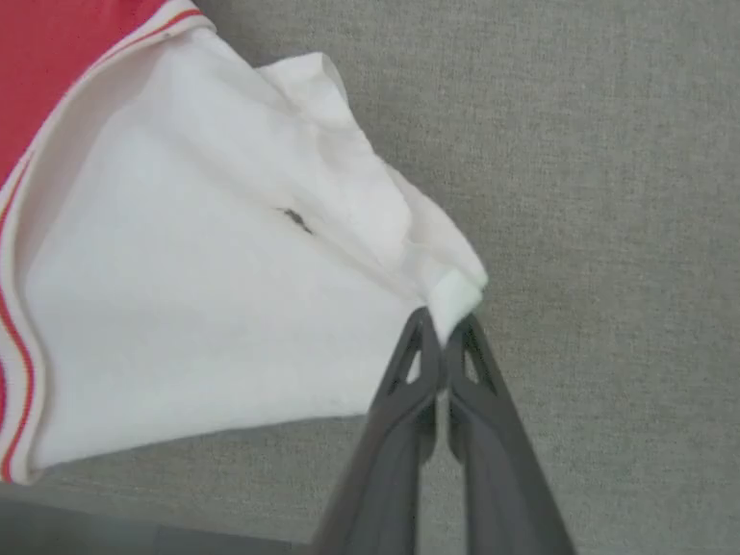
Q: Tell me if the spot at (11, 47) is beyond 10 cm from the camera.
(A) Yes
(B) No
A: (A)
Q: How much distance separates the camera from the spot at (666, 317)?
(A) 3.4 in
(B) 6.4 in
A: (B)
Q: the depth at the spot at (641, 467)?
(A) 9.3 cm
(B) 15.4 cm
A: (B)
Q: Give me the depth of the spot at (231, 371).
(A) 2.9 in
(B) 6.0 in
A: (B)
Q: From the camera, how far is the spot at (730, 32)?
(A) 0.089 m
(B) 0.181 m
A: (B)
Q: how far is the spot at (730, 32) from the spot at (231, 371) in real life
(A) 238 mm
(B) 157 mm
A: (A)
